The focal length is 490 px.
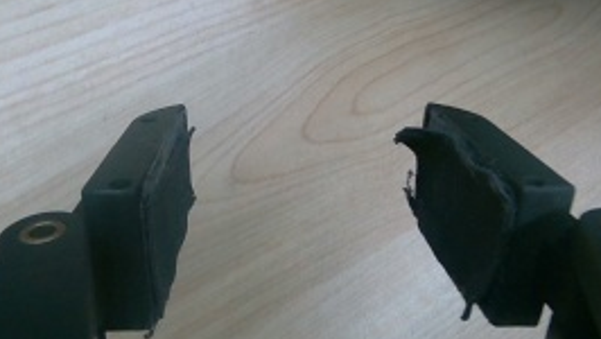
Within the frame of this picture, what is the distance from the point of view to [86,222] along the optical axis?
77 mm

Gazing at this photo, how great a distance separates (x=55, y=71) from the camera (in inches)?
6.50

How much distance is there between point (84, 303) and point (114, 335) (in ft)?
0.331

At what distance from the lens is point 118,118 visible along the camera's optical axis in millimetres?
165

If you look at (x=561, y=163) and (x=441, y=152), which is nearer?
(x=441, y=152)

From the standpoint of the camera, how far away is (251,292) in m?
0.161

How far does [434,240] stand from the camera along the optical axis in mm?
106

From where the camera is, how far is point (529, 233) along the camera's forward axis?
0.080 meters

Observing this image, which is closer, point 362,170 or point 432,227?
point 432,227

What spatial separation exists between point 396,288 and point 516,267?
0.299 ft

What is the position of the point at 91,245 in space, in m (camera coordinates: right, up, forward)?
(-0.034, -0.012, 0.078)

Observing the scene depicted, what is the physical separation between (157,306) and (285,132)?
100 mm

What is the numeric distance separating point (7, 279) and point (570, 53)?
21.5cm

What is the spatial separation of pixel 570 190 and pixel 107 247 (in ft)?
0.242

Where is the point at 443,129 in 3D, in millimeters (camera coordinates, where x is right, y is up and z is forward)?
(29, 8, 100)

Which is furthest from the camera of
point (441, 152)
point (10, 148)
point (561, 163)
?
point (561, 163)

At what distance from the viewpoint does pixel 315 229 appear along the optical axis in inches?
6.68

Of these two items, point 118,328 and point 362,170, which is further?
point 362,170

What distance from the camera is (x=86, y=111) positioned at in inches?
6.46

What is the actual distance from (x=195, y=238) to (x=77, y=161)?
1.85 inches

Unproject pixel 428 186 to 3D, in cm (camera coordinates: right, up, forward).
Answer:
(2.8, -0.4, 10.8)

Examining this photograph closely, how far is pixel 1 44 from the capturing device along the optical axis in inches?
6.44

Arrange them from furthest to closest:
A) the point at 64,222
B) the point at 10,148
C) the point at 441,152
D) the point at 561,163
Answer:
1. the point at 561,163
2. the point at 10,148
3. the point at 441,152
4. the point at 64,222
